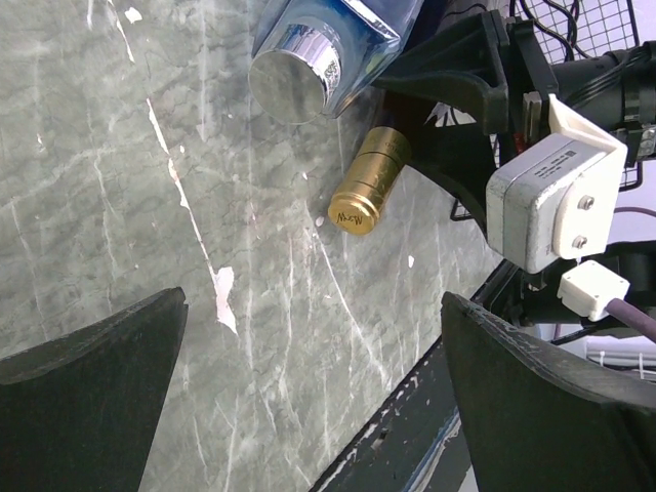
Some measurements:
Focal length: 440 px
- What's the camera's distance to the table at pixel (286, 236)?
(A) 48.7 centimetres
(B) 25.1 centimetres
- B
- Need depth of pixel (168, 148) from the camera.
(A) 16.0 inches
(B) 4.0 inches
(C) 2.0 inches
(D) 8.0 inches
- D
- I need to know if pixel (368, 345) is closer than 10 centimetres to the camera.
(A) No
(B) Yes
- A
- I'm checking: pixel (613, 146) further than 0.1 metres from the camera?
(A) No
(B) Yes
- B
